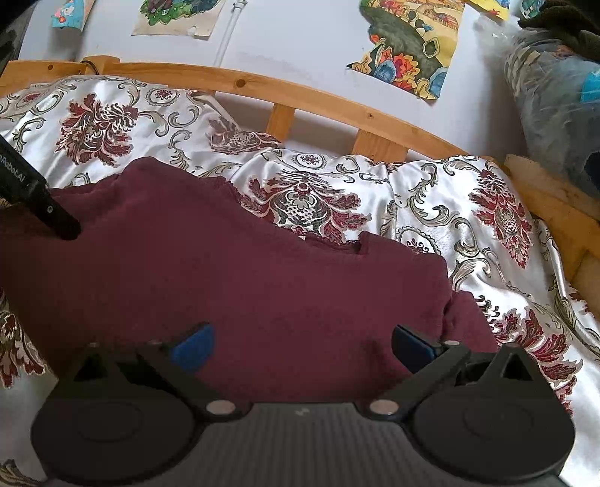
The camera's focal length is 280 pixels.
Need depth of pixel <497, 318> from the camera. 22.4 cm
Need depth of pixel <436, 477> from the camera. 3.3 cm
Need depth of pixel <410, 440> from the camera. 4.3 cm
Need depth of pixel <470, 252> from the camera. 30.6 cm
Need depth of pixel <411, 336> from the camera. 11.3 cm
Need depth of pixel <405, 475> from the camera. 3.5 cm
